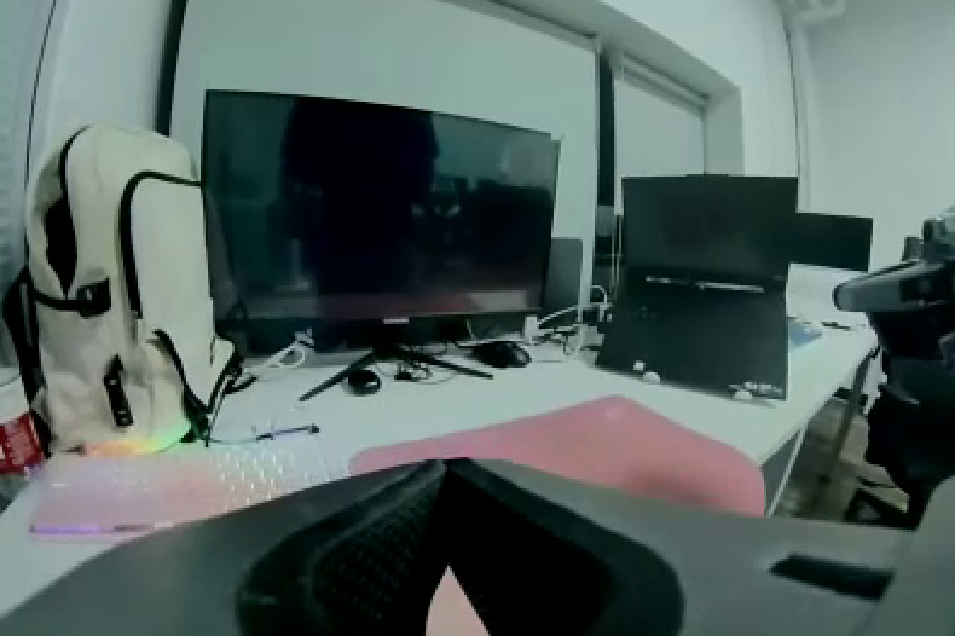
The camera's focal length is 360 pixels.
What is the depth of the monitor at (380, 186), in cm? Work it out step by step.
Real size: about 35.8 cm
Edges: (380, 105), (380, 322)
Size in the image = 322 - 105 = 217 px
Depth = focal length * real size / size in the image = 360 * 35.8 / 217 = 59.4 cm
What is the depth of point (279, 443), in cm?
37.3
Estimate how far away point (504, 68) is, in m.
1.005
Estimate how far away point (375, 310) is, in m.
0.610
